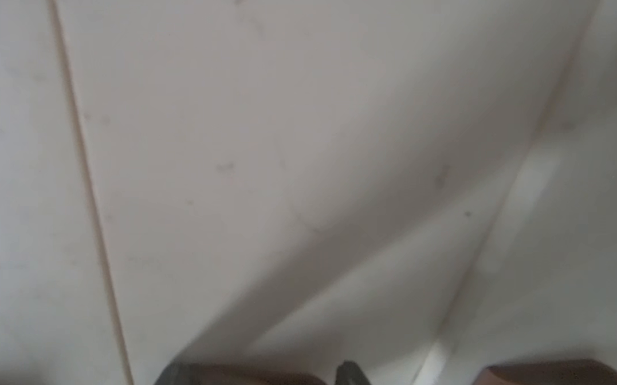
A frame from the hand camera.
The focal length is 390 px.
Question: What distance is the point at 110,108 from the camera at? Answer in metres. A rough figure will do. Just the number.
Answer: 0.05

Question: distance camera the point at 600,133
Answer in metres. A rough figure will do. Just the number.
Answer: 0.07

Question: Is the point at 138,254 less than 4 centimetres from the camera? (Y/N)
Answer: N

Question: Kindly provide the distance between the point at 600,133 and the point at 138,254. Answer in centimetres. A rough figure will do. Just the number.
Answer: 8

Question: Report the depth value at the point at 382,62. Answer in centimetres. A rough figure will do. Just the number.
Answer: 5

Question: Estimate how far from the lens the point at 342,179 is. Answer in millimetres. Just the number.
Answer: 67

